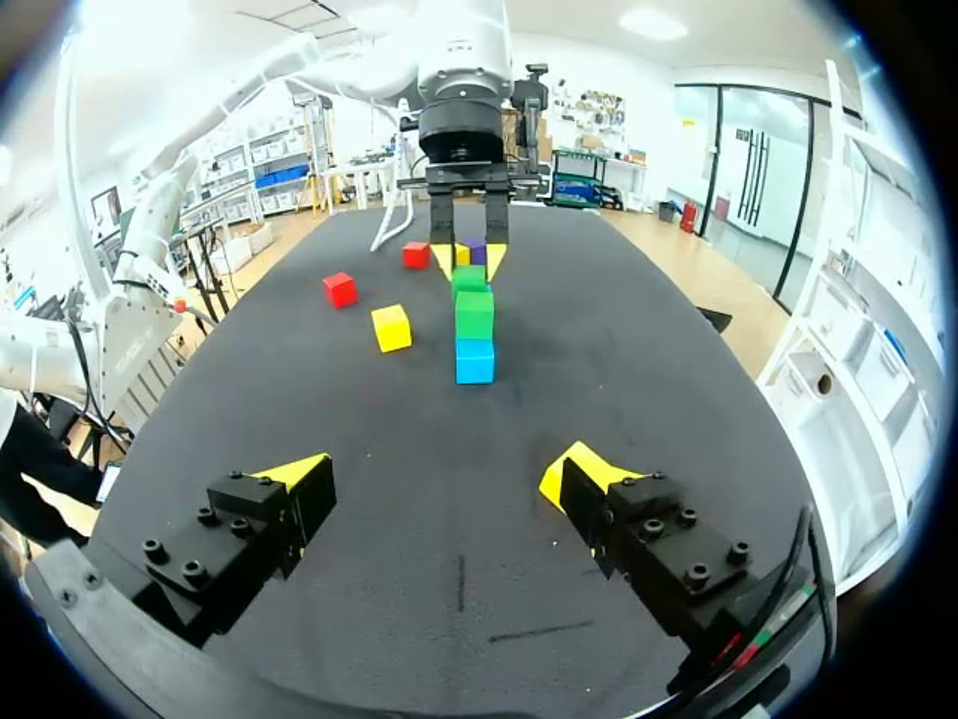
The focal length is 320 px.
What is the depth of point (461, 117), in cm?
18.4
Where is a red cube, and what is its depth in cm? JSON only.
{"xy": [340, 288], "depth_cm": 35.1}
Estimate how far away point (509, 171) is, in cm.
25.8
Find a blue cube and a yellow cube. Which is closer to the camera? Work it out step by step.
Blue cube: at (473, 352), depth ~ 25.0 cm
Yellow cube: at (391, 322), depth ~ 28.2 cm
Depths: 25.0 < 28.2
Closer: blue cube
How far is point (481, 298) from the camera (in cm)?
25.5
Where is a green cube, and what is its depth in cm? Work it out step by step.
Location: (473, 306)
Endpoints: (474, 292), (474, 339)
Size in pixels = 339 - 292 = 47 px
True size ~ 3.8 cm
Depth = focal length * true size / size in pixels = 320 * 3.8 / 47 = 25.9 cm
